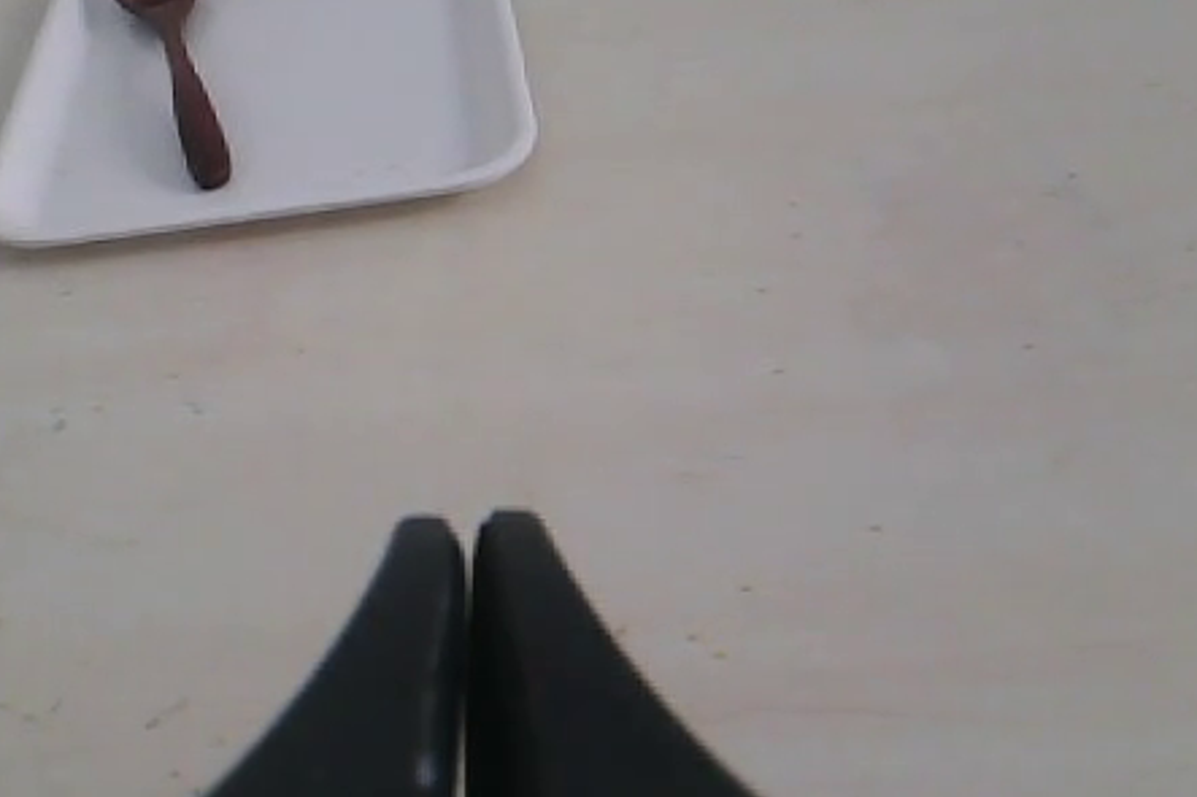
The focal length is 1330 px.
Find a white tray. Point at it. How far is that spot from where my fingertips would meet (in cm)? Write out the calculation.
Where the fingertips would meet: pixel (469, 608), depth ≈ 12.0 cm
White tray: pixel (358, 55), depth ≈ 53.6 cm
Ahead = object depth − fingertip depth = 53.6 − 12.0 = 41.6 cm
Right of the fingertips ≈ -4.7 cm
Down from the fingertips ≈ -11.2 cm
Distance = √(ahead² + right² + down²) = √(41.6² + (-4.7)² + (-11.2)²) = 43.3 cm
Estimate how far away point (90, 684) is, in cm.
31.5
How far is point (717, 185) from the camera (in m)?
0.44
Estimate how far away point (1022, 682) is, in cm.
29.0
